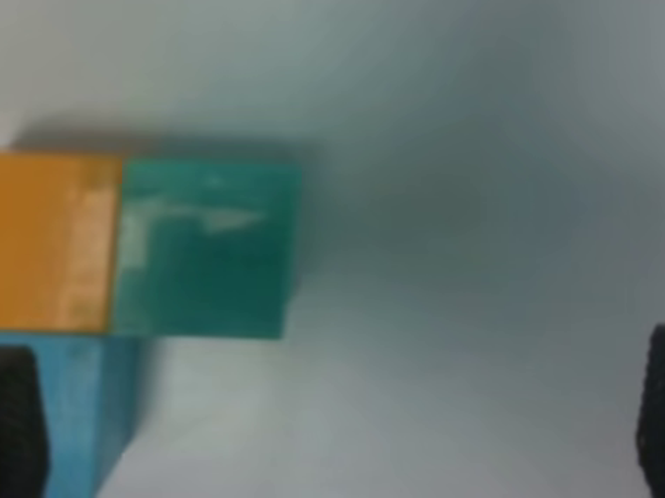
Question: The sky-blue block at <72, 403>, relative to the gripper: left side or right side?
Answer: Left, that's it.

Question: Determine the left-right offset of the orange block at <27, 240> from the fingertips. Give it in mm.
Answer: 63 mm left.

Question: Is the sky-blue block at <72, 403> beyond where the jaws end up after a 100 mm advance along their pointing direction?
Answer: nope

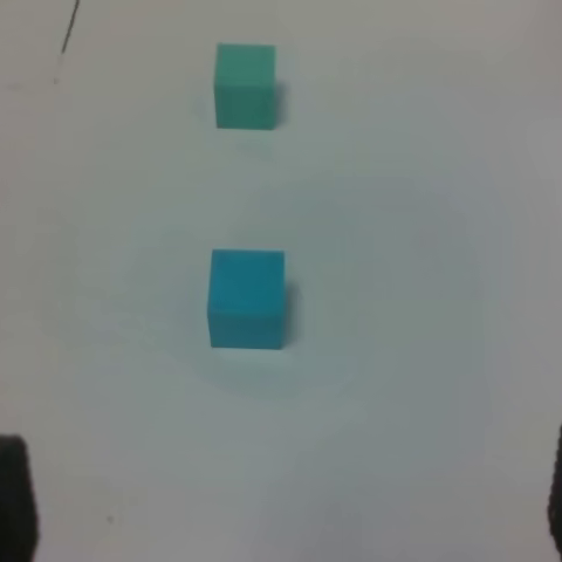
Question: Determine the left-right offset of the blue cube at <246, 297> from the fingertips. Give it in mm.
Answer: 3 mm left.

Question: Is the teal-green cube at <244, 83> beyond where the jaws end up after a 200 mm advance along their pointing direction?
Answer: yep

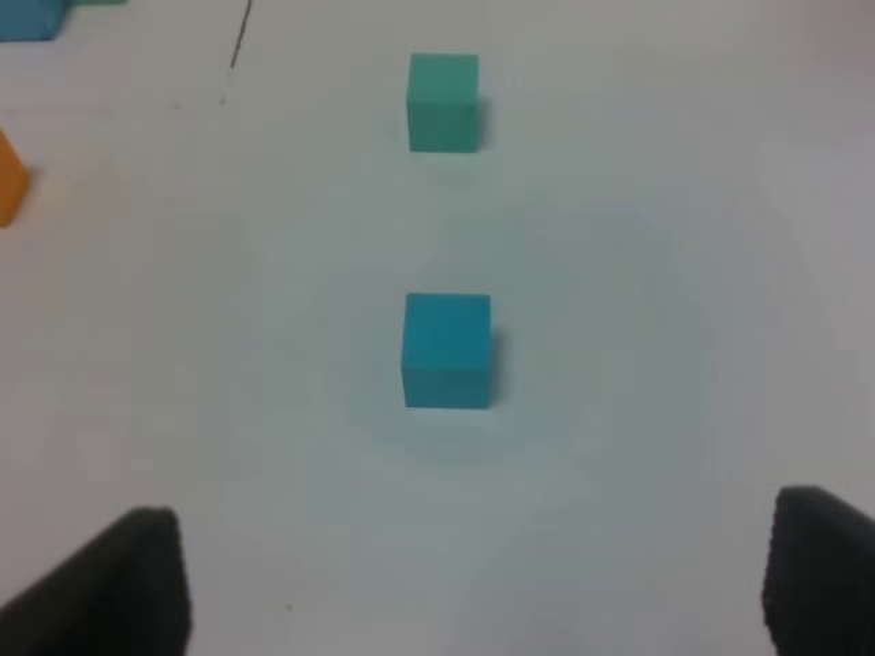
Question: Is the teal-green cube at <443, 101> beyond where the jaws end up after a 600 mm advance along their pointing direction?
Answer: nope

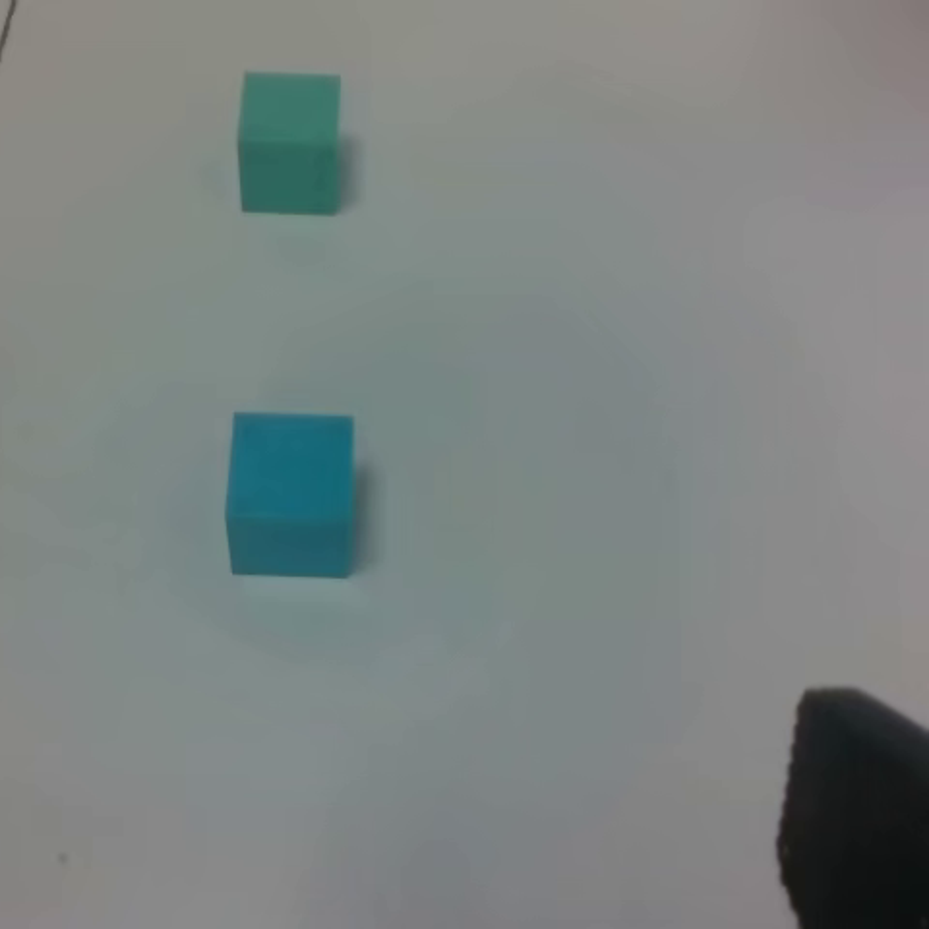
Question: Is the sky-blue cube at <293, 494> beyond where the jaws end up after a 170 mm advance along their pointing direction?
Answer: yep

